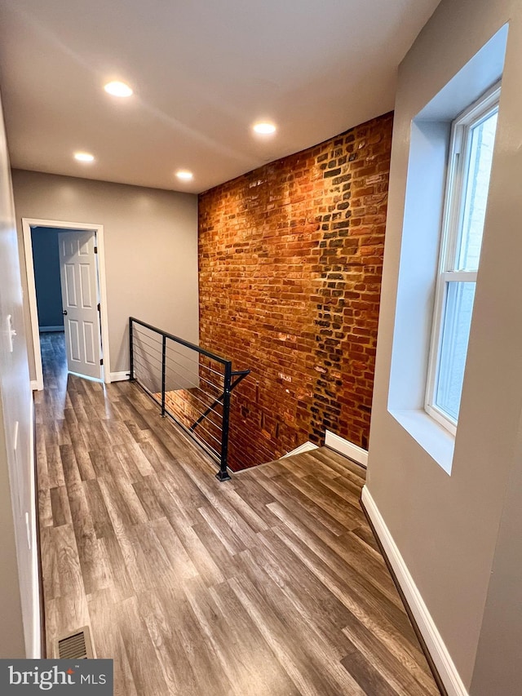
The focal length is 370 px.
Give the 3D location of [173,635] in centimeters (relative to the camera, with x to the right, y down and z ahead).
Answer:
(-37, 120, 156)

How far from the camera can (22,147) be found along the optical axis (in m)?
3.35

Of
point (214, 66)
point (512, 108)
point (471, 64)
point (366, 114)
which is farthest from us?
point (366, 114)

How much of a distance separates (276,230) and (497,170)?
270 cm

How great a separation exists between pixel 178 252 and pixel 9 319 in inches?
156

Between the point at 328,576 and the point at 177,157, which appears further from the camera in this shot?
the point at 177,157

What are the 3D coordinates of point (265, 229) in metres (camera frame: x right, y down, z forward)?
(0.05, -1.24, 3.92)

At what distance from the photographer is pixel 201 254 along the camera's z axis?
210 inches

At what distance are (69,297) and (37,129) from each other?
109 inches

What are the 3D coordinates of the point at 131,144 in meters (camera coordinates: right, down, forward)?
(-1.11, -1.75, 3.21)

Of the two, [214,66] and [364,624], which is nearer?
[364,624]

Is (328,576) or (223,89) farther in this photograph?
(223,89)

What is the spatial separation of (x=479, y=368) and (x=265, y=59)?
1.88 m

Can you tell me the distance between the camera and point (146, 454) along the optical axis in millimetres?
3072

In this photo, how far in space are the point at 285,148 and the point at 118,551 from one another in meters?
3.29

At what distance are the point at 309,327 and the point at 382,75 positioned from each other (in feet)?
6.19

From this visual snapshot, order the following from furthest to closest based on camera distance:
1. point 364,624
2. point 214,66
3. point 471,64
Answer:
point 214,66 → point 364,624 → point 471,64

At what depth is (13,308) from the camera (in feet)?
6.42

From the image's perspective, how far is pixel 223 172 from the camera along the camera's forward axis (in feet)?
13.5

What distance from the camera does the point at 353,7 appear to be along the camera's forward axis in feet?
5.18

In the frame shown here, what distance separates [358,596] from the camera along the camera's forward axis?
5.76ft

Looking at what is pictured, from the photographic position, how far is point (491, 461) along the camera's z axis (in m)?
1.16

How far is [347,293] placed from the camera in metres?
2.96
